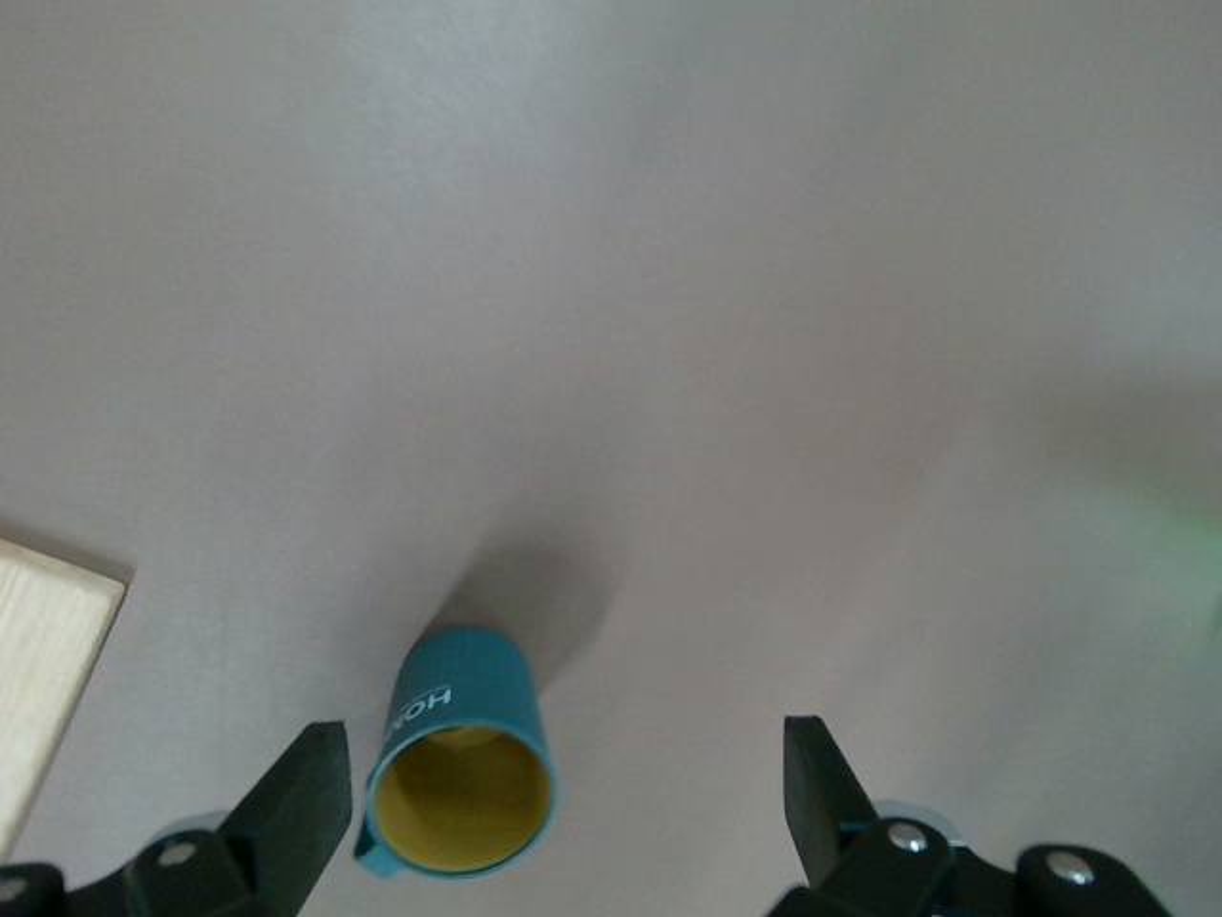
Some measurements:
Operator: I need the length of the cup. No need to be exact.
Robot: 118 mm.
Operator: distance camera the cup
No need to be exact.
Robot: 389 mm.
